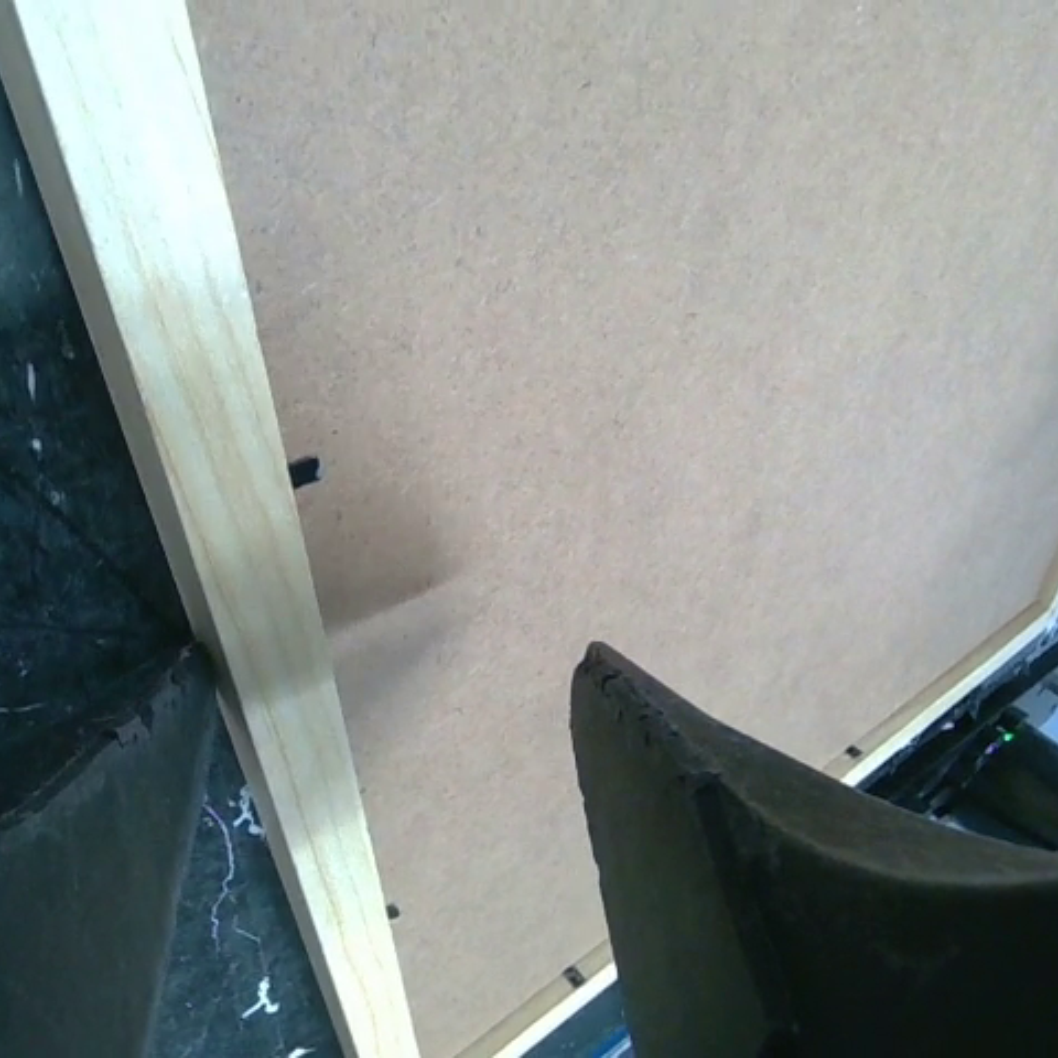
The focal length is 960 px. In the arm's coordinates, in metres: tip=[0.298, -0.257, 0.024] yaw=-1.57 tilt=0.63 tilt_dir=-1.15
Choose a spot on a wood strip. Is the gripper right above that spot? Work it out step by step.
Wood strip: at (95, 56)
Where the gripper would land: (346, 612)
Gap right in the image ≈ -0.028 m
Gap up in the image ≈ 0.086 m
Image right, in the arm's axes = (cos(yaw), sin(yaw)) = (cos(-1.57), sin(-1.57)) = (0.001, -1.000)
Image up, in the arm's axes = (-sin(yaw), cos(yaw)) = (1.000, 0.001)
Move = gap right × image right + gap up × image up = -0.028 × (0.001, -1.000) + 0.086 × (1.000, 0.001) = (0.086, 0.028) m
New position = tip + move = (0.298, -0.257) + (0.086, 0.028) = (0.384, -0.229) m
Length of the move = √(0.086² + 0.028²) = 0.090 m
Lined up (within 0.02 m)? 0.090 ≥ 0.02, so no
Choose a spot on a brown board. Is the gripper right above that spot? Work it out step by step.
Brown board: at (717, 270)
Where the gripper would land: (346, 612)
Gap right in the image ≈ 0.077 m
Gap up in the image ≈ 0.043 m
Image right, in the arm's axes = (cos(yaw), sin(yaw)) = (cos(-1.57), sin(-1.57)) = (0.001, -1.000)
Image up, in the arm's axes = (-sin(yaw), cos(yaw)) = (1.000, 0.001)
Move = gap right × image right + gap up × image up = 0.077 × (0.001, -1.000) + 0.043 × (1.000, 0.001) = (0.043, -0.077) m
New position = tip + move = (0.298, -0.257) + (0.043, -0.077) = (0.341, -0.334) m
Length of the move = √(0.043² + (-0.077)²) = 0.088 m
Lined up (within 0.02 m)? 0.088 ≥ 0.02, so no
